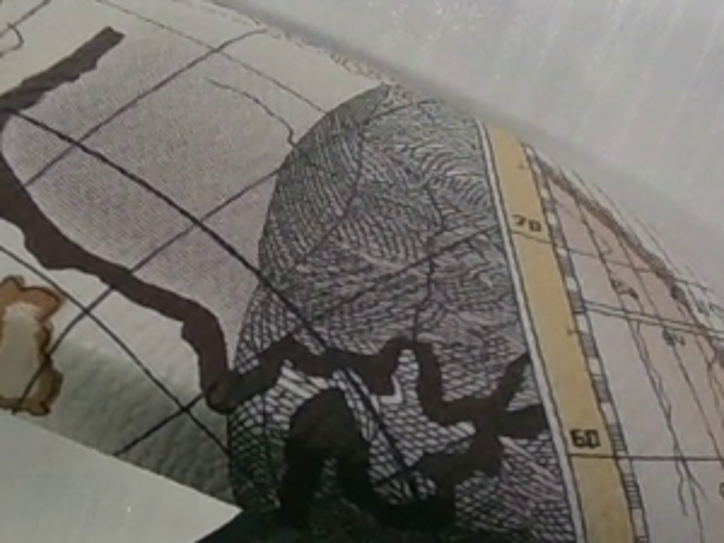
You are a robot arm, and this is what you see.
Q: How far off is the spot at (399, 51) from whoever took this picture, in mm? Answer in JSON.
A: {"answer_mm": 142}
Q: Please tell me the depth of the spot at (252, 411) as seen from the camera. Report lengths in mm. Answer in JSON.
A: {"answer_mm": 84}
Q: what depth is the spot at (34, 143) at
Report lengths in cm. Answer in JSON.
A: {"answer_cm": 9.4}
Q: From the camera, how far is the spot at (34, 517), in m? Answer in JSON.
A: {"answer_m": 0.176}
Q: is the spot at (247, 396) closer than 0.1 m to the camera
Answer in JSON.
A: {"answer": true}
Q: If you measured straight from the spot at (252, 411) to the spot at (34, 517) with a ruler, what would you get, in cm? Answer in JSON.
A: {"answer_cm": 11.0}
